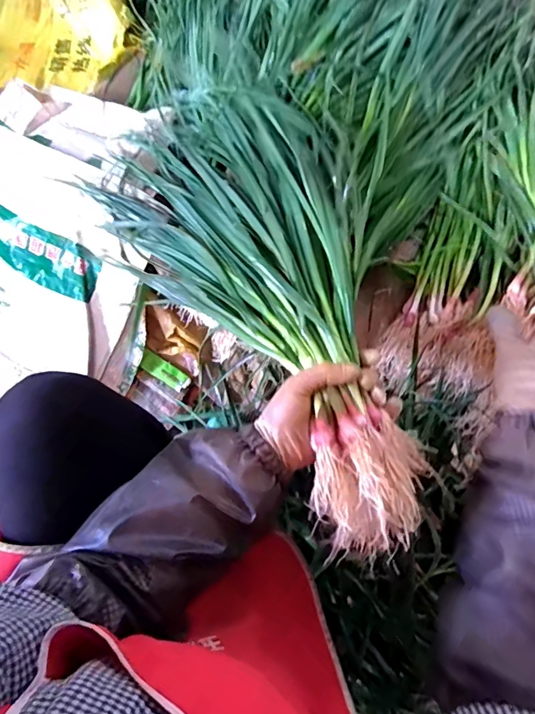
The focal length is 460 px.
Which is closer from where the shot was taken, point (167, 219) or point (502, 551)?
point (502, 551)

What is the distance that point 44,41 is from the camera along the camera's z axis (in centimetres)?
101.0

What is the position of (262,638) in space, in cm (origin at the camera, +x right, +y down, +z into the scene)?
(-0.4, 26.4, 43.5)

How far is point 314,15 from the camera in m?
0.658

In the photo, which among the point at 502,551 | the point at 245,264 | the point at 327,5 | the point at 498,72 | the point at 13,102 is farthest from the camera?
the point at 13,102

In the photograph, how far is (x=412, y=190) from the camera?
0.614 meters

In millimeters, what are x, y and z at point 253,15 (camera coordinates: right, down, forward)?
(-22, -539, 730)

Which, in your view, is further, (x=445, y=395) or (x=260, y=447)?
(x=445, y=395)

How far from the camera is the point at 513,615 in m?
0.329

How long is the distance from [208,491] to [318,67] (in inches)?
21.81

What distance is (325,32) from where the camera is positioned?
635mm

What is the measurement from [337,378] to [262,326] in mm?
105

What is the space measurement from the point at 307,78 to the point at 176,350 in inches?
17.48

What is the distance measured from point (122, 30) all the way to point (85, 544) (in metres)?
0.985

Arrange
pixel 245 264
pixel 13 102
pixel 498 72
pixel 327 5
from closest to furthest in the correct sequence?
pixel 245 264 → pixel 498 72 → pixel 327 5 → pixel 13 102

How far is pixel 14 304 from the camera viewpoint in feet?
2.567

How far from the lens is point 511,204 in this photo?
1.876ft

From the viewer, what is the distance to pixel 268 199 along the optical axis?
1.639 ft

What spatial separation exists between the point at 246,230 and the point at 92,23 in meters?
0.815

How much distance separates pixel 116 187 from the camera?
0.685 metres

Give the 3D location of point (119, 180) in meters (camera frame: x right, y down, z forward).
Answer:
(-0.221, -0.262, 0.689)

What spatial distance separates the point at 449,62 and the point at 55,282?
647 mm
